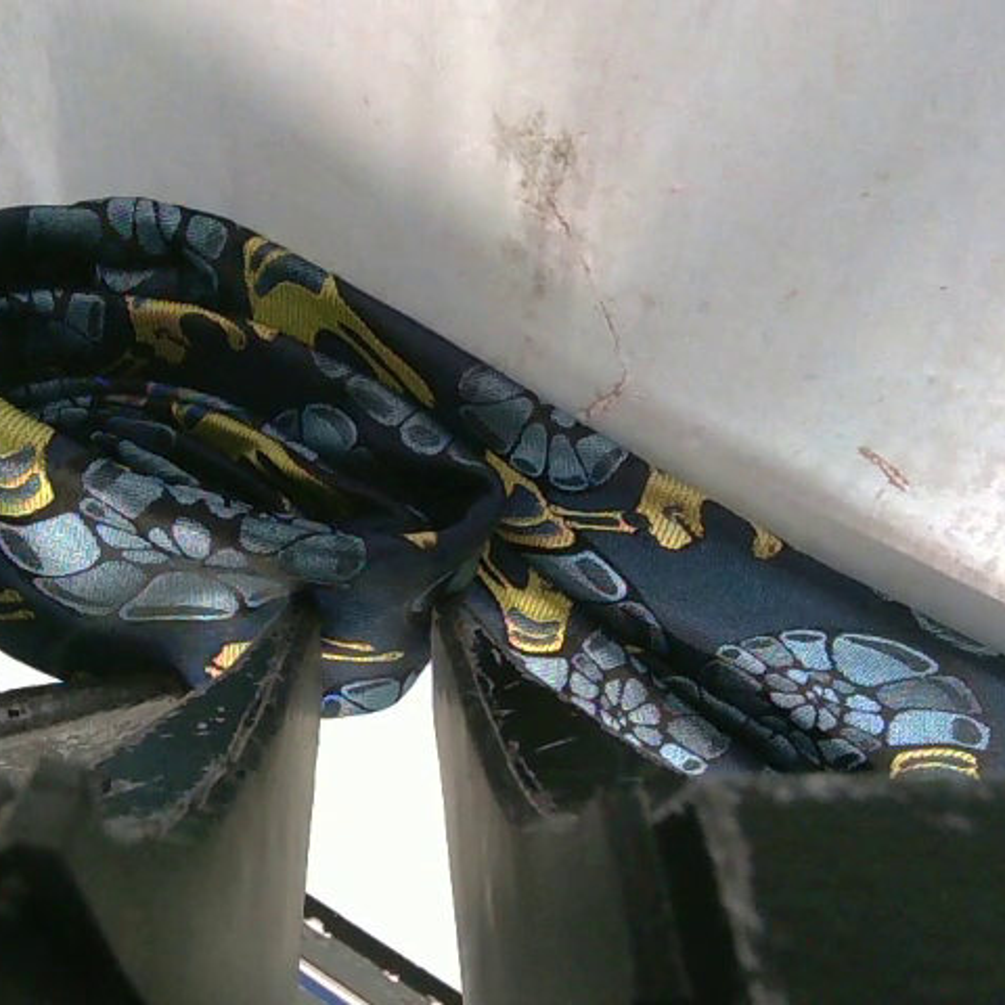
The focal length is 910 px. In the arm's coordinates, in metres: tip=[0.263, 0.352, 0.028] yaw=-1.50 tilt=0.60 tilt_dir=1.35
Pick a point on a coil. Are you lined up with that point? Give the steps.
Coil: at (114, 482)
Spot straight below the gripper: (373, 612)
Offset right in the image ≈ -0.025 m
Offset up in the image ≈ 0.035 m
Image right, in the arm's axes = (cos(yaw), sin(yaw)) = (cos(-1.50), sin(-1.50)) = (0.071, -0.997)
Image up, in the arm's axes = (-sin(yaw), cos(yaw)) = (0.997, 0.071)
Move = offset right · image right + offset up · image up = -0.025 · (0.071, -0.997) + 0.035 · (0.997, 0.071) = (0.033, 0.027) m
New position = tip + move = (0.263, 0.352) + (0.033, 0.027) = (0.296, 0.379) m
Distance to move = √(0.033² + 0.027²) = 0.043 m
Lined up (within 0.02 m)? 0.043 ≥ 0.02, so no
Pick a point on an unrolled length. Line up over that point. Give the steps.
Unrolled length: at (782, 652)
Spot straight below the gripper: (373, 612)
Offset right in the image ≈ 0.059 m
Offset up in the image ≈ 0.012 m, after correcting for the viewing angle (in raw pixels, the point is below the landing spot)
Image right, in the arm's axes = (cos(yaw), sin(yaw)) = (cos(-1.50), sin(-1.50)) = (0.071, -0.997)
Image up, in the arm's axes = (-sin(yaw), cos(yaw)) = (0.997, 0.071)
Move = offset right · image right + offset up · image up = 0.059 · (0.071, -0.997) + 0.012 · (0.997, 0.071) = (0.016, -0.058) m
New position = tip + move = (0.263, 0.352) + (0.016, -0.058) = (0.279, 0.294) m
Distance to move = √(0.016² + (-0.058)²) = 0.060 m
Lined up before the move (within 0.02 m)? 0.060 ≥ 0.02, so no
